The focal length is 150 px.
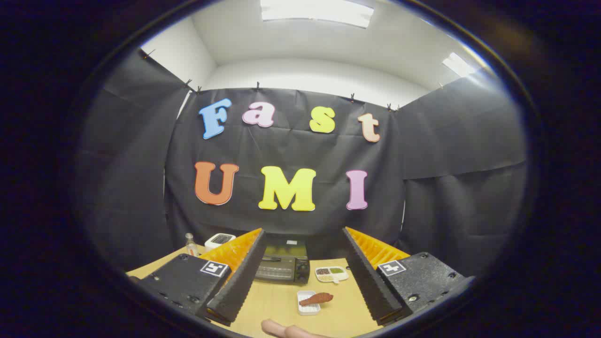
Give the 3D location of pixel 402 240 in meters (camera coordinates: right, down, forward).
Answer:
(0.722, 0.584, 0.826)

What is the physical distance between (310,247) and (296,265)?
1.342ft

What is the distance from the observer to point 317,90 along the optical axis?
1.09 m

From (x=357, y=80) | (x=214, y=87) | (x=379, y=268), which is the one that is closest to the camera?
(x=379, y=268)

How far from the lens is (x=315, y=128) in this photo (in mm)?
1027

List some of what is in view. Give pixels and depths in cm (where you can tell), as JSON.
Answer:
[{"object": "small clear bottle", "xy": [190, 244]}, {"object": "light wooden table", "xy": [276, 305]}, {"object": "small white tray", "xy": [309, 310]}, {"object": "closed toaster oven", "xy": [283, 266], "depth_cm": 55.1}]

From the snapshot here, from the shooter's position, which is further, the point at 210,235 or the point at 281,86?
the point at 281,86

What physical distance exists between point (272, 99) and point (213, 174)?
2.546 ft

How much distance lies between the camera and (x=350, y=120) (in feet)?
3.49

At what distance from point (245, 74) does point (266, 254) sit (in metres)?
1.63

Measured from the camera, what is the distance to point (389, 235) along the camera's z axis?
88.7cm

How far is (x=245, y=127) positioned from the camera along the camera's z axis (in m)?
0.97

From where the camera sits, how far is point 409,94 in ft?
4.04

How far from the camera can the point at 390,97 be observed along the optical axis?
1.17m

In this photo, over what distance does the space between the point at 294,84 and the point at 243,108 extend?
494mm

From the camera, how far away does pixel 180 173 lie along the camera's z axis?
2.639 ft

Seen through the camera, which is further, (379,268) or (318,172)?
(318,172)

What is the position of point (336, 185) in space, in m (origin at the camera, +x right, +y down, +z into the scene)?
(0.205, 0.099, 0.961)
